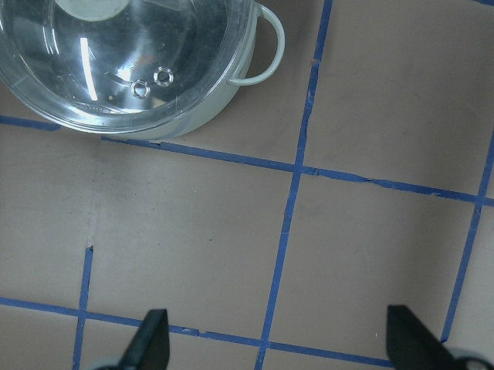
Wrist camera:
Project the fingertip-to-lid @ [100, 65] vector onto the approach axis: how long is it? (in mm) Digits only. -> 222
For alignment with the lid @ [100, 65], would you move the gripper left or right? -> left
